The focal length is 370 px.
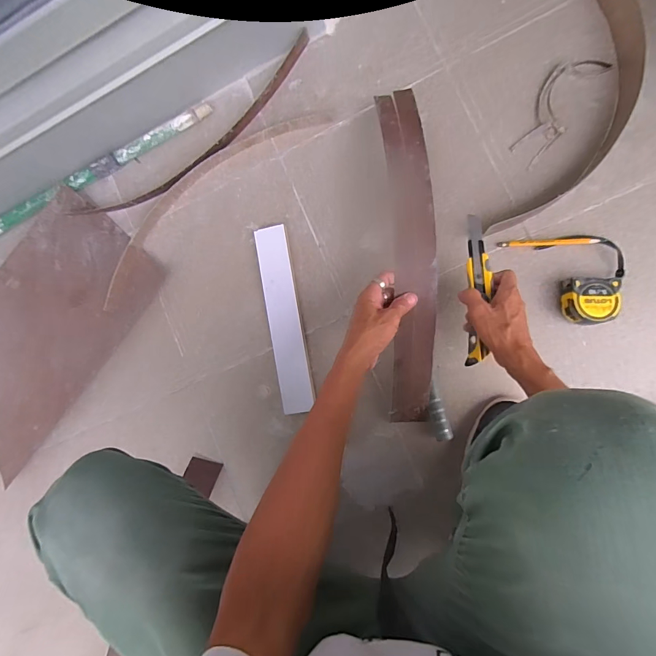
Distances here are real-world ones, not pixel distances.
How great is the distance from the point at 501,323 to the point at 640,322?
26.2 centimetres

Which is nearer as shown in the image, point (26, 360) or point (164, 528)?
point (164, 528)

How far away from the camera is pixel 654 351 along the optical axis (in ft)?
1.760

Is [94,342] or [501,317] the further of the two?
[94,342]

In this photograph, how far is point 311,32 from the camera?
24.82 inches

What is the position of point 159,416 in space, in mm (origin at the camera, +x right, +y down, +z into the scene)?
(-298, 156, 649)

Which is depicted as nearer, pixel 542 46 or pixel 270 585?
pixel 270 585

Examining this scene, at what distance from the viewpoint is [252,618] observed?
0.887 feet

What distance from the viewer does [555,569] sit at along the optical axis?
0.170 metres

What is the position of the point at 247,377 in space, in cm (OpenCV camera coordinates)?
(-13.8, 8.5, 63.4)

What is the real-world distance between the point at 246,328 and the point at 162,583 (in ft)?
1.258

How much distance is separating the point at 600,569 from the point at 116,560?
35.0 cm

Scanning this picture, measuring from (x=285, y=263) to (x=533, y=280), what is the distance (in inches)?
15.19

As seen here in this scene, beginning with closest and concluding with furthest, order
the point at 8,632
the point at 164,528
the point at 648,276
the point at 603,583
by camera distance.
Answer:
1. the point at 603,583
2. the point at 164,528
3. the point at 648,276
4. the point at 8,632

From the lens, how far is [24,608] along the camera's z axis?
69.8 centimetres

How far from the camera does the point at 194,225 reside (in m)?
0.662

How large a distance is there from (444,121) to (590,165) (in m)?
0.225

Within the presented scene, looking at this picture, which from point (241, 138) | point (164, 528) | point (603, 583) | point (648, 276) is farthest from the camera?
point (241, 138)

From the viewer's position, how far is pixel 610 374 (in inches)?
21.41

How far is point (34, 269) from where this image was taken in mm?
698

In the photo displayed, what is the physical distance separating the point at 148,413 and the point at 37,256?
14.63 inches

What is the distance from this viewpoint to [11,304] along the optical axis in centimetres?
69.6

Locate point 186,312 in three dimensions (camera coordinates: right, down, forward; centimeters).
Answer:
(-25.2, -2.7, 65.5)
